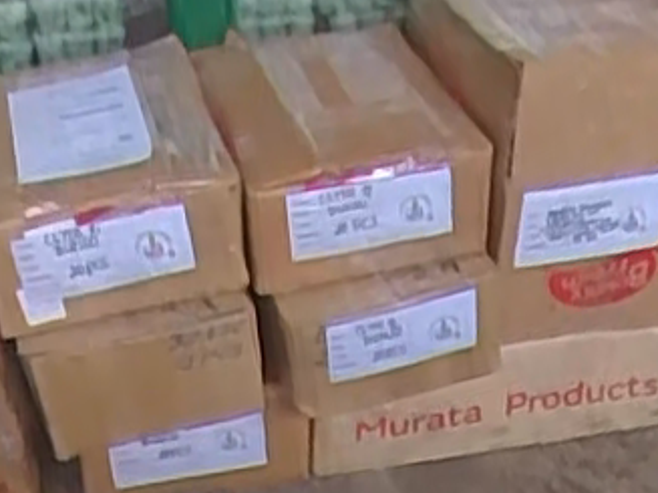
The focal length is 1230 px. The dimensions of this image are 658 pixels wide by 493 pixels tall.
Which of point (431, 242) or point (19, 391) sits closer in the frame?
point (19, 391)

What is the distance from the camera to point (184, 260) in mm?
1197

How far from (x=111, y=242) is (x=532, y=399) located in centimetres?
58.7

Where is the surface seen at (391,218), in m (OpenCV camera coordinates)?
(0.065, -0.029, 1.298)

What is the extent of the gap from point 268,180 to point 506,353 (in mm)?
374

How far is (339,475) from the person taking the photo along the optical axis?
1.407 m

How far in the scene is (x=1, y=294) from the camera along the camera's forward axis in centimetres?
114.8

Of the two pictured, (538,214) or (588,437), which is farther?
(588,437)

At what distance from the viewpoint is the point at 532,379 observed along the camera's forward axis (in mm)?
1474

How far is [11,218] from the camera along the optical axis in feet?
3.639

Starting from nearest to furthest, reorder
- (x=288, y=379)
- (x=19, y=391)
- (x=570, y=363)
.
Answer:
(x=19, y=391) → (x=288, y=379) → (x=570, y=363)

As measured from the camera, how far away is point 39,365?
1167 millimetres

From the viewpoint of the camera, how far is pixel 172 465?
1335mm

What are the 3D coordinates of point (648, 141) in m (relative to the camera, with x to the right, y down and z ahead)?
(0.362, -0.118, 1.412)

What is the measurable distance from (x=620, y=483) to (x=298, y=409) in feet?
1.412

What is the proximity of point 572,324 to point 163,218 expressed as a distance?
0.542 metres

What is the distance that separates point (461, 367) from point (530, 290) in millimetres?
122

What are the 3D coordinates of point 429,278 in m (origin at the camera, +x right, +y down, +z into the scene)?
(0.110, 0.035, 1.350)

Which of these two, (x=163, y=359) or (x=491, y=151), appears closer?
(x=163, y=359)

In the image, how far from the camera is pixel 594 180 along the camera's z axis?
1392mm

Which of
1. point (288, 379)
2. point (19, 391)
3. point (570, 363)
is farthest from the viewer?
point (570, 363)

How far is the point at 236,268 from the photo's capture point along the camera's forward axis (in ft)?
4.042

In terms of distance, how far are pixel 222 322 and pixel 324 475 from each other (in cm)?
28.5
